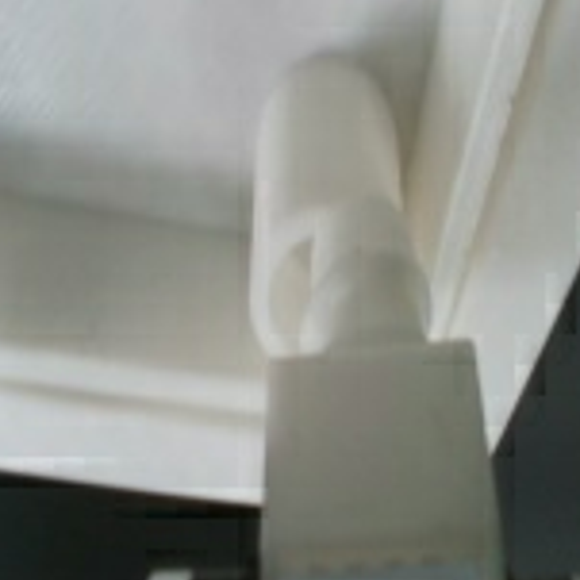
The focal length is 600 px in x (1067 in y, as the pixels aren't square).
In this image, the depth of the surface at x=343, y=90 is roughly 12.9 cm.
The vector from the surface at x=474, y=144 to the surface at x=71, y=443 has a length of 10.5 cm.
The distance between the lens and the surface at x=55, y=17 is 13.2 cm.
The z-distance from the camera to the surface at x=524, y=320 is 12.6 cm.
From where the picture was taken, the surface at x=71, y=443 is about 15.5 cm away.
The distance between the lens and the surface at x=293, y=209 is 11.7 cm.
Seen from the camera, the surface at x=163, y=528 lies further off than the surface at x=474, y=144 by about 12.3 cm.
